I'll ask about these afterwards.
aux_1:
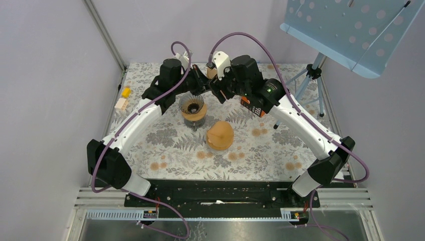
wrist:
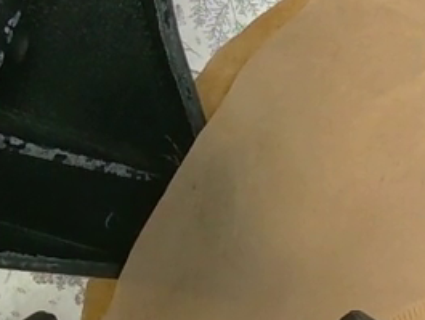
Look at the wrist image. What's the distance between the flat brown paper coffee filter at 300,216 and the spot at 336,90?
Around 1.2 inches
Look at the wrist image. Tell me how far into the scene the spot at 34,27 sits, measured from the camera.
Around 5.0 inches
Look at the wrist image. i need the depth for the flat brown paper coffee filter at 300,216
Around 6.5 inches
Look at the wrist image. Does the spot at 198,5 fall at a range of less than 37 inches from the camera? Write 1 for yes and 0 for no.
1
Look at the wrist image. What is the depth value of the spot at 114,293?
Around 6.0 inches
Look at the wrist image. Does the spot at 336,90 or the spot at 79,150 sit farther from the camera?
The spot at 336,90
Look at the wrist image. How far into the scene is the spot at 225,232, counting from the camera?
Around 6.2 inches
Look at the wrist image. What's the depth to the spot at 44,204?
Around 5.5 inches
